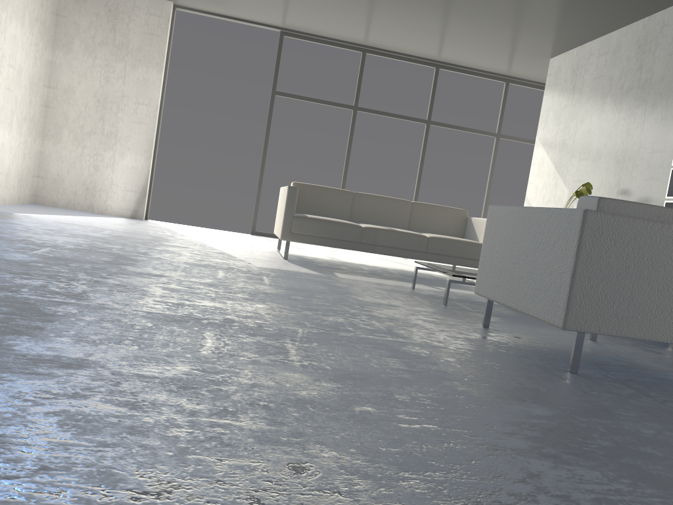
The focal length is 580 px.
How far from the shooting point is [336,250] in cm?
671

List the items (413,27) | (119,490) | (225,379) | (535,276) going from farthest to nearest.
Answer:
(413,27), (535,276), (225,379), (119,490)

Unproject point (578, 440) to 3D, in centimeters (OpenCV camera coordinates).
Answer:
(58, 45, 139)

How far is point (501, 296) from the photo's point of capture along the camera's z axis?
2574 mm

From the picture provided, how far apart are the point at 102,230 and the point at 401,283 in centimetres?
246

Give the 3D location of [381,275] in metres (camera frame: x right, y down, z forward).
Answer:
(0.36, 0.18, 4.61)

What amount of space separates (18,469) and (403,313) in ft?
7.13

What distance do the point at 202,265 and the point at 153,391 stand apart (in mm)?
2278

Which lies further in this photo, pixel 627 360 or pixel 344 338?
pixel 627 360

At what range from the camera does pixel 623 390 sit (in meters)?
1.98

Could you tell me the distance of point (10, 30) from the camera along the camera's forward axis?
529cm

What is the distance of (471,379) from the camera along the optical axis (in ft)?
5.92

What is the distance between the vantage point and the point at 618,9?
16.2 ft

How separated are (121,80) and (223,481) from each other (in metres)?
6.51

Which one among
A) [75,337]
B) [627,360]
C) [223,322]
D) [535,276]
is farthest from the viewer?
[627,360]

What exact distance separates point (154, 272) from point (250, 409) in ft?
6.13

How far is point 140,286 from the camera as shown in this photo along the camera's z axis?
2509mm

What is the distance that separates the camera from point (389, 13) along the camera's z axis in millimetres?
5889

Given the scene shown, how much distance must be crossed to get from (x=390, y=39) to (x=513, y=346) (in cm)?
513

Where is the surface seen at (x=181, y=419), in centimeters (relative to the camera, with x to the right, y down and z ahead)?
(-30, 33, 114)

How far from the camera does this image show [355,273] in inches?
175

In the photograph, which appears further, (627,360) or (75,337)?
(627,360)

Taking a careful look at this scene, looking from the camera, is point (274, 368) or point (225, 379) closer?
point (225, 379)
